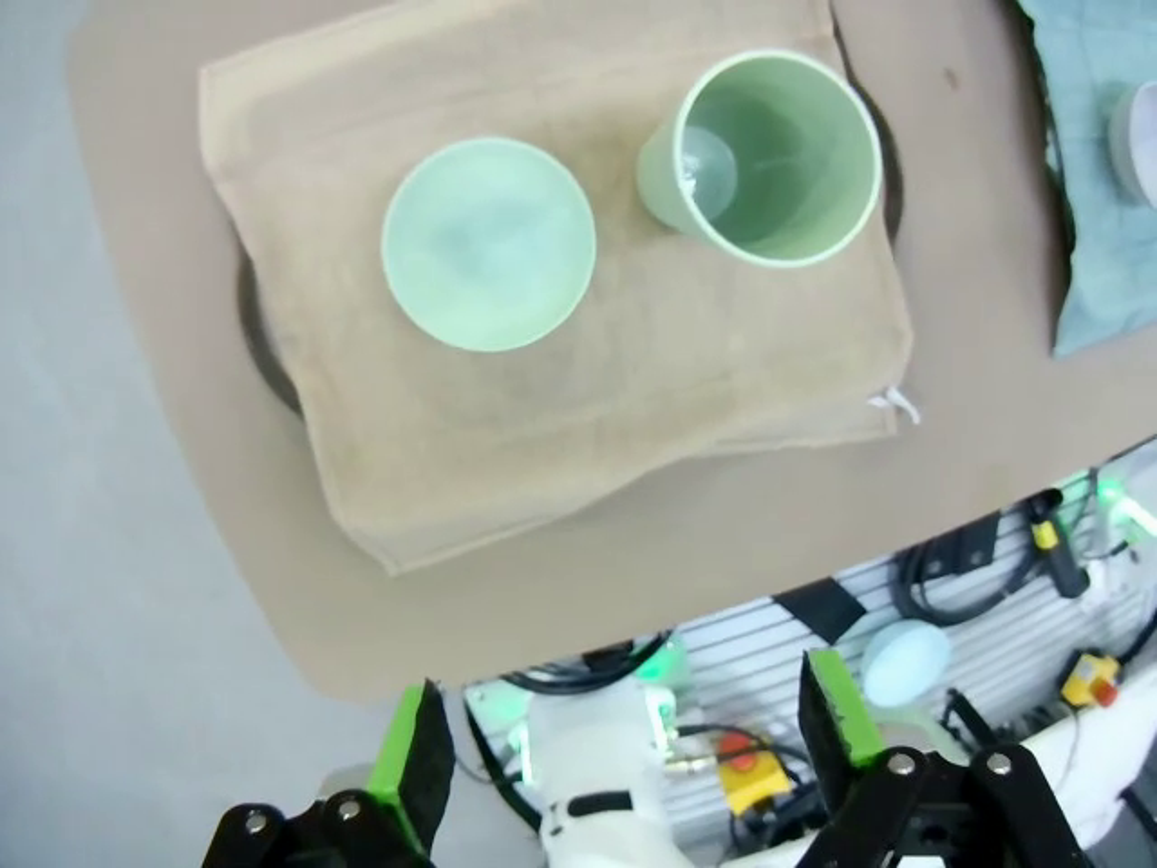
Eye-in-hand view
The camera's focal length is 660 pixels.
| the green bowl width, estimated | 0.123 m |
